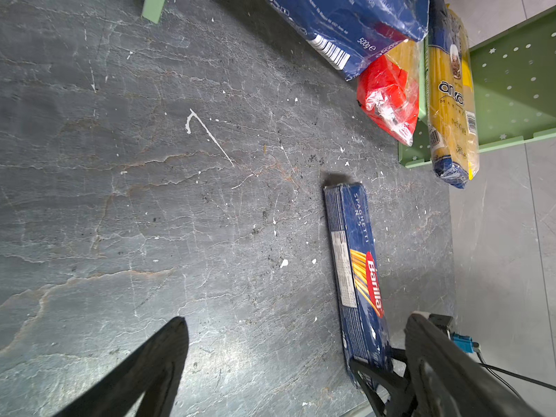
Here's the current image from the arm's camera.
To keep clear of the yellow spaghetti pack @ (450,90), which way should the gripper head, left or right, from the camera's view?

left

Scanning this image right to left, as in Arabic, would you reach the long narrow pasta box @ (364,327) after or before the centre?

before

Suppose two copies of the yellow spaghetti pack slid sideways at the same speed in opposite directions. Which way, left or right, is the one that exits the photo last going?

left

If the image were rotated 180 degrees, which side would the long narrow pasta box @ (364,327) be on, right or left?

left

